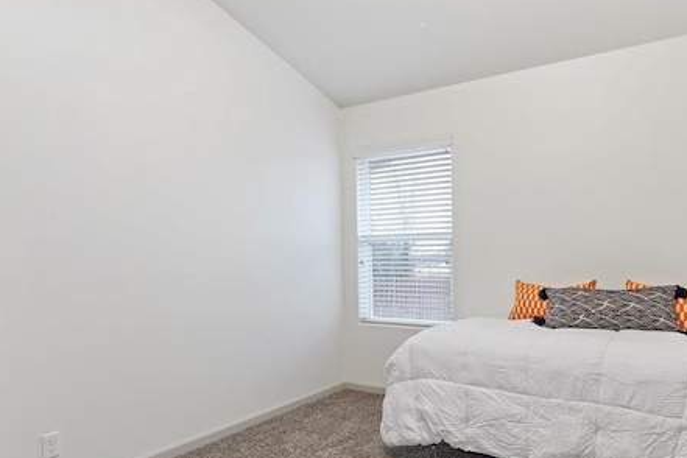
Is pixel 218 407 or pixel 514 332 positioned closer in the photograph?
pixel 514 332

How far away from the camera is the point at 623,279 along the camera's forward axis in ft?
9.27

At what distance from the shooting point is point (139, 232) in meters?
2.66

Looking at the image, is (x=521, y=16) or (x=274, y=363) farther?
(x=274, y=363)

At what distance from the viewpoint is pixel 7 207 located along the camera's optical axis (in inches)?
86.1

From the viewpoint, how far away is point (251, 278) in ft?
10.7

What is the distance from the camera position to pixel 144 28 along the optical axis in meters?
2.78

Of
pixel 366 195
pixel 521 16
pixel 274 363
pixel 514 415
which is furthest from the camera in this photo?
pixel 366 195

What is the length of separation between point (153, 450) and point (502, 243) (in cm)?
248

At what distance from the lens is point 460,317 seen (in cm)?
348

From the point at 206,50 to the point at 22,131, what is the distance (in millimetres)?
1204

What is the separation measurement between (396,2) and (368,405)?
8.70 feet

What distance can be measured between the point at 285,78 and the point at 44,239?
1.99 metres

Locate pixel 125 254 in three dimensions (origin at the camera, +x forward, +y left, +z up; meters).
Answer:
(2.59, 1.09, -0.14)

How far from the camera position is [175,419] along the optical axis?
276cm

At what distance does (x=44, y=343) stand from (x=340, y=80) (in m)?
2.57

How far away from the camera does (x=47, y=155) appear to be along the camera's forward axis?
7.66ft

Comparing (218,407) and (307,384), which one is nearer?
(218,407)

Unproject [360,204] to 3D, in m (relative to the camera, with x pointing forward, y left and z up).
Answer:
(4.06, -0.16, 0.19)

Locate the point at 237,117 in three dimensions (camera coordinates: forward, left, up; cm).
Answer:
(327, 66, 70)

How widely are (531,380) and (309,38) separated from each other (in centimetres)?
255

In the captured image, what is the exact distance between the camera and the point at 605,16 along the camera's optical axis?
2.67 metres

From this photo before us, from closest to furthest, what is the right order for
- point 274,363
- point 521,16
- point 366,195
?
point 521,16 < point 274,363 < point 366,195
